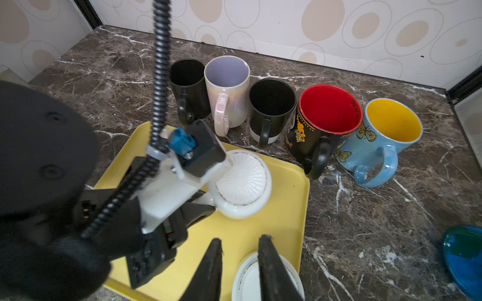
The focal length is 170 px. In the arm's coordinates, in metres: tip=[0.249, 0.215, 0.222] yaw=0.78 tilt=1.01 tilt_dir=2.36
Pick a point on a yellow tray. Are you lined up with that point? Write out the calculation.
Yellow tray: at (278, 221)
Spot straight below the gripper: (241, 253)
Offset right in the picture ≈ 0.066 m
Offset up in the picture ≈ 0.046 m
Picture right, in the arm's axes = (cos(yaw), sin(yaw)) = (cos(0.78), sin(0.78)) = (0.711, 0.703)
Picture up, in the arm's axes = (-sin(yaw), cos(yaw)) = (-0.703, 0.711)
Move = offset right * picture right + offset up * picture up = 0.066 * (0.711, 0.703) + 0.046 * (-0.703, 0.711) = (0.015, 0.079) m
New position = tip + move = (0.249, 0.215) + (0.015, 0.079) = (0.264, 0.294) m
Distance to move = sqrt(0.015^2 + 0.079^2) = 0.080 m
Lined up (within 0.02 m)? 0.080 >= 0.02, so no
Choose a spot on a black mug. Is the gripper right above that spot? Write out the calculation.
Black mug: at (272, 95)
Spot straight below the gripper: (241, 253)
Offset right in the picture ≈ 0.067 m
Offset up in the picture ≈ 0.261 m
Picture right, in the arm's axes = (cos(yaw), sin(yaw)) = (cos(0.78), sin(0.78)) = (0.711, 0.703)
Picture up, in the arm's axes = (-sin(yaw), cos(yaw)) = (-0.703, 0.711)
Move = offset right * picture right + offset up * picture up = 0.067 * (0.711, 0.703) + 0.261 * (-0.703, 0.711) = (-0.136, 0.233) m
New position = tip + move = (0.249, 0.215) + (-0.136, 0.233) = (0.113, 0.448) m
Distance to move = sqrt((-0.136)^2 + 0.233^2) = 0.270 m
Lined up (within 0.02 m)? 0.270 >= 0.02, so no
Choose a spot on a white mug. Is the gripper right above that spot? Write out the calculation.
White mug: at (226, 71)
Spot straight below the gripper: (241, 253)
Offset right in the picture ≈ -0.026 m
Offset up in the picture ≈ 0.304 m
Picture right, in the arm's axes = (cos(yaw), sin(yaw)) = (cos(0.78), sin(0.78)) = (0.711, 0.703)
Picture up, in the arm's axes = (-sin(yaw), cos(yaw)) = (-0.703, 0.711)
Move = offset right * picture right + offset up * picture up = -0.026 * (0.711, 0.703) + 0.304 * (-0.703, 0.711) = (-0.232, 0.198) m
New position = tip + move = (0.249, 0.215) + (-0.232, 0.198) = (0.017, 0.413) m
Distance to move = sqrt((-0.232)^2 + 0.198^2) = 0.305 m
Lined up (within 0.02 m)? 0.305 >= 0.02, so no
